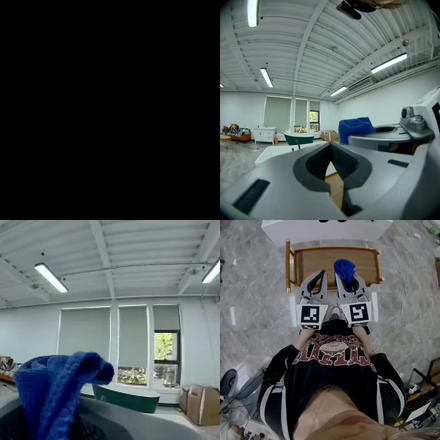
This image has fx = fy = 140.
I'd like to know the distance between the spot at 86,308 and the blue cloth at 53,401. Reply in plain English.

They're about 4.39m apart.

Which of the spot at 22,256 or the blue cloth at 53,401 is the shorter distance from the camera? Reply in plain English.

The blue cloth at 53,401 is nearer.

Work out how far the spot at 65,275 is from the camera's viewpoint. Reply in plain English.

Somewhere near 2.96m.

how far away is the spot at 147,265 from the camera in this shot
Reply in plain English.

That's 2.77m.

